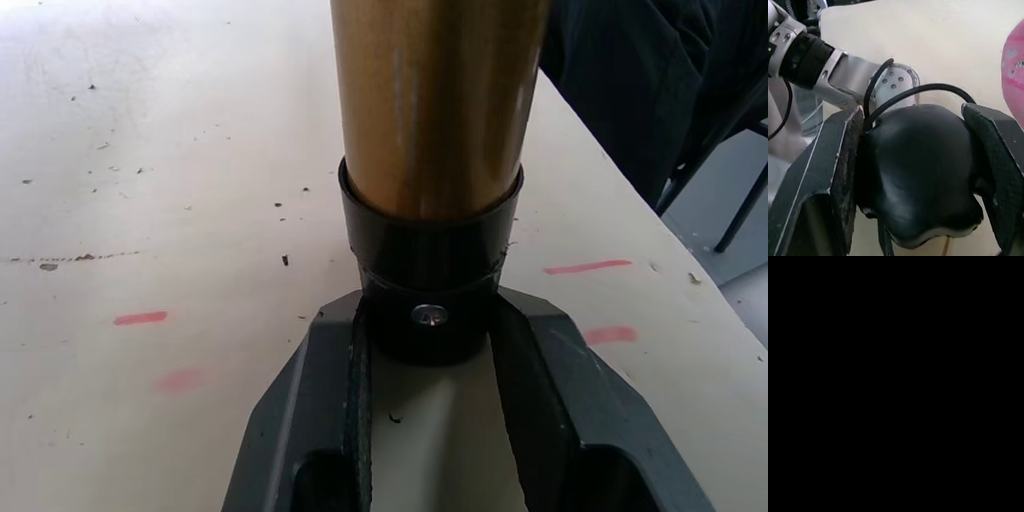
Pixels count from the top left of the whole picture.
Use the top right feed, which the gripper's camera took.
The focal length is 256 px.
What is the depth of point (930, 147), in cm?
7.5
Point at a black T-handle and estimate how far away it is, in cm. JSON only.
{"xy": [916, 178], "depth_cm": 7.1}
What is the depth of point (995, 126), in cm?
7.4
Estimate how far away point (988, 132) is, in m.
0.078
